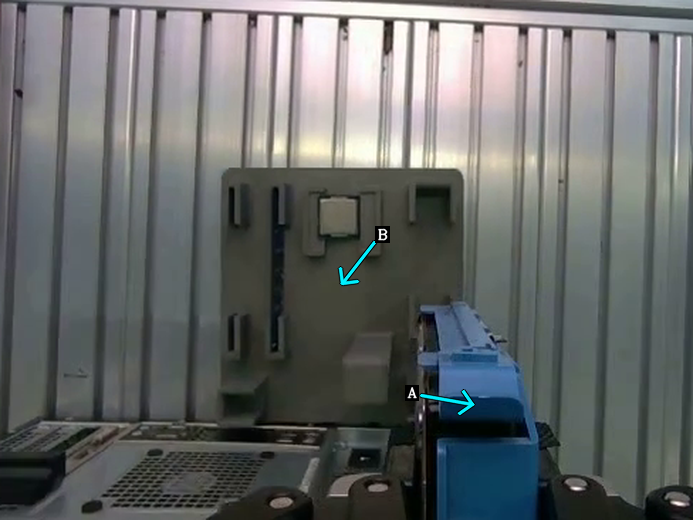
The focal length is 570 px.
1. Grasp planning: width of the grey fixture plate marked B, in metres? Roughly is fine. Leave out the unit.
0.20
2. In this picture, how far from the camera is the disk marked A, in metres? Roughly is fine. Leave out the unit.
0.12
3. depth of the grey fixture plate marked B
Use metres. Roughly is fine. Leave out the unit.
0.48
